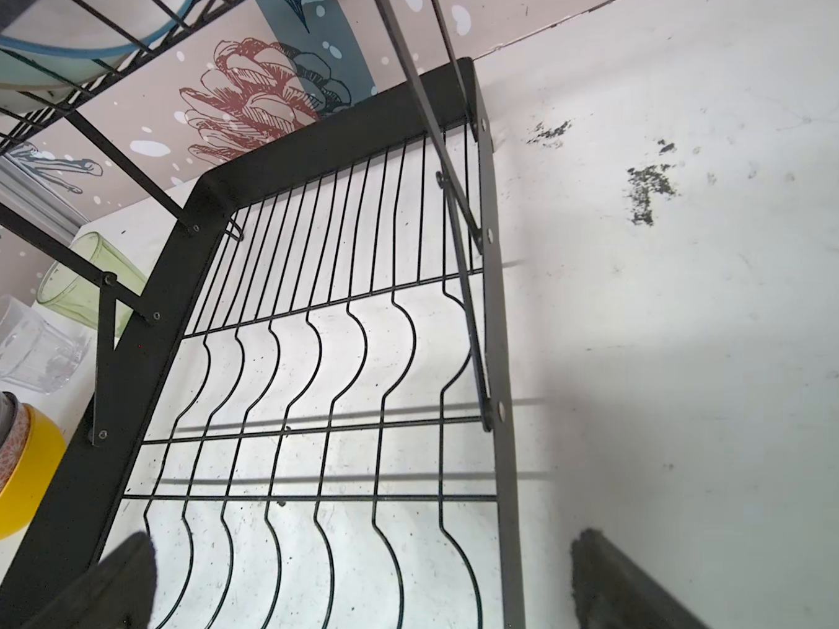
Suppose the green tumbler gets bumped leftward in the photo. Does that move it toward the centre? -> No
To lose sight of the green tumbler as quickly as possible by panning, which way should the camera go, left or right? -> Right
